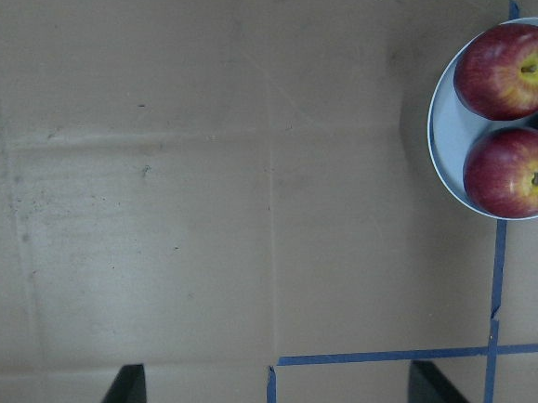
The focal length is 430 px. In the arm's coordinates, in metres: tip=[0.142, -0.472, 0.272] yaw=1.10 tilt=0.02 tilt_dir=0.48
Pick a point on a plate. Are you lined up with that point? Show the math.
Plate: at (454, 128)
Going straight down, the gripper lands at: (251, 244)
Gap right in the image ≈ 0.193 m
Gap up in the image ≈ 0.108 m
Image right, in the arm's axes = (cos(yaw), sin(yaw)) = (cos(1.10), sin(1.10)) = (0.454, 0.891)
Image up, in the arm's axes = (-sin(yaw), cos(yaw)) = (-0.891, 0.454)
Move = gap right × image right + gap up × image up = 0.193 × (0.454, 0.891) + 0.108 × (-0.891, 0.454) = (-0.009, 0.221) m
New position = tip + move = (0.142, -0.472) + (-0.009, 0.221) = (0.133, -0.251) m
Distance to move = √((-0.009)² + 0.221²) = 0.221 m
Lined up (within 0.02 m)? 0.221 ≥ 0.02, so no
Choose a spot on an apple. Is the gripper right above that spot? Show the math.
Apple: at (495, 77)
Going straight down, the gripper lands at: (251, 244)
Gap right in the image ≈ 0.193 m
Gap up in the image ≈ 0.142 m
Image right, in the arm's axes = (cos(yaw), sin(yaw)) = (cos(1.10), sin(1.10)) = (0.454, 0.891)
Image up, in the arm's axes = (-sin(yaw), cos(yaw)) = (-0.891, 0.454)
Move = gap right × image right + gap up × image up = 0.193 × (0.454, 0.891) + 0.142 × (-0.891, 0.454) = (-0.039, 0.236) m
New position = tip + move = (0.142, -0.472) + (-0.039, 0.236) = (0.103, -0.236) m
Distance to move = √((-0.039)² + 0.236²) = 0.239 m
Lined up (within 0.02 m)? 0.239 ≥ 0.02, so no
